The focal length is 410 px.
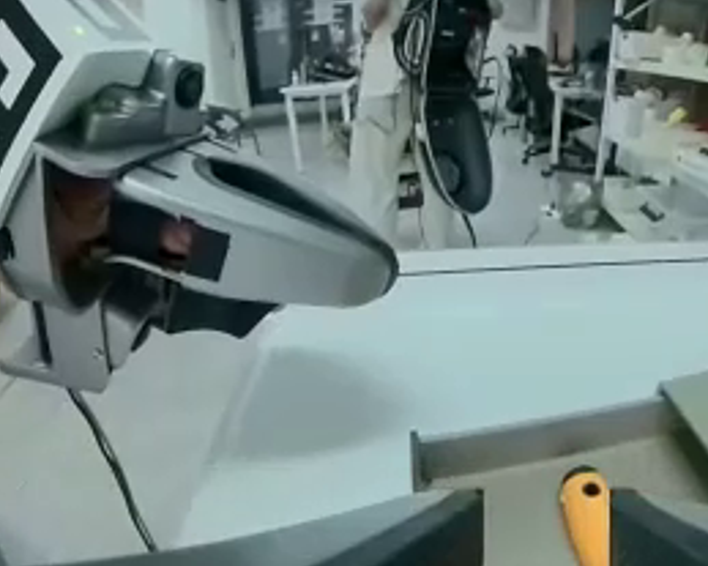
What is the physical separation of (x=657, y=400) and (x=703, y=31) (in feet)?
9.217

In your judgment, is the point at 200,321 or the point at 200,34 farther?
the point at 200,34

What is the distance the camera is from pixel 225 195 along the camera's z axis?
16.1 cm

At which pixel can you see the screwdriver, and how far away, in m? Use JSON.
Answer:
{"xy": [589, 534], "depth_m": 0.139}

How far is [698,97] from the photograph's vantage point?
177.0 cm

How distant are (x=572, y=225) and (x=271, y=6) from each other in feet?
19.903

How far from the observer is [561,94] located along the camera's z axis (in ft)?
9.825

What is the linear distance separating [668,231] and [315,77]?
360.4 cm

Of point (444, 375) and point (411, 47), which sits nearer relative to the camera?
point (444, 375)

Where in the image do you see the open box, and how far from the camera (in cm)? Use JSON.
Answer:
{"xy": [515, 449], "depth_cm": 19.5}

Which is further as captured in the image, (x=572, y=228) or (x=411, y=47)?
(x=572, y=228)

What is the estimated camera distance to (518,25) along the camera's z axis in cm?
497.6

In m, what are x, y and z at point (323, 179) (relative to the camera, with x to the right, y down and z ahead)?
(-0.291, -0.912, 3.842)

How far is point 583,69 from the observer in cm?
296.2

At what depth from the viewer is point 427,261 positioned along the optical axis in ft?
1.458

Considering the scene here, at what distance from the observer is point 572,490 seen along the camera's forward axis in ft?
0.518

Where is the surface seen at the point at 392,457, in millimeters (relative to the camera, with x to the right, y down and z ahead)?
(17, 101, 237)

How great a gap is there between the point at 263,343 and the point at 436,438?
0.675 feet

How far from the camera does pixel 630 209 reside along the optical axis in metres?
1.788
